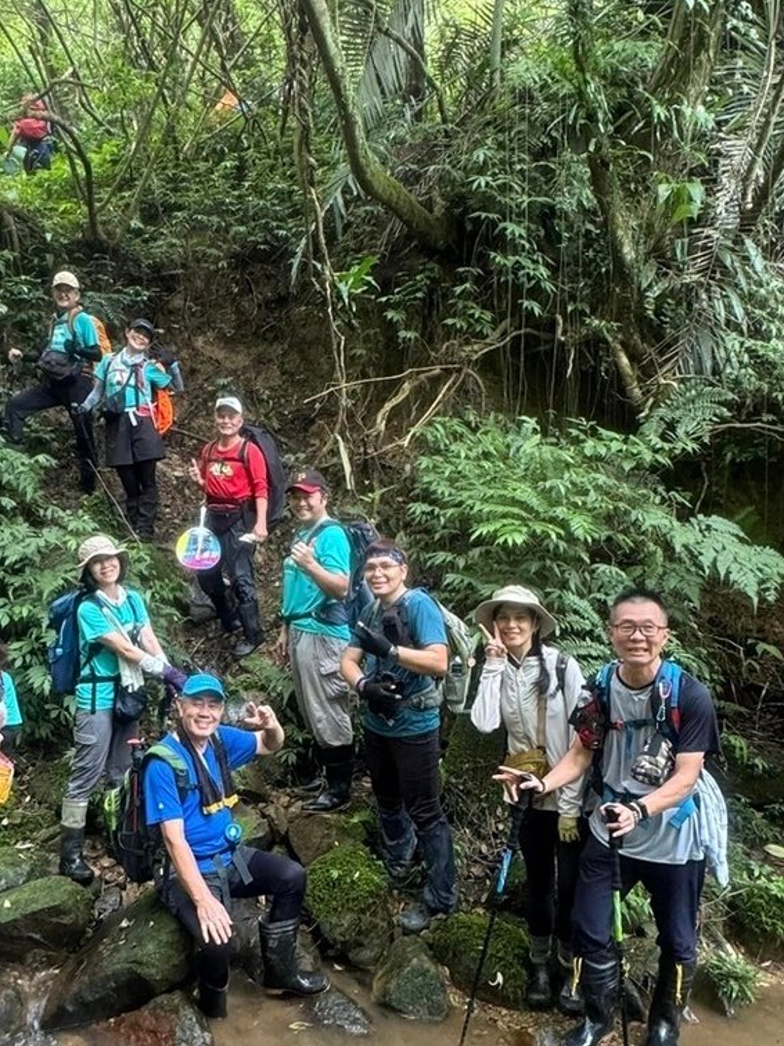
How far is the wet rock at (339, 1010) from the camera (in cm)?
497.3
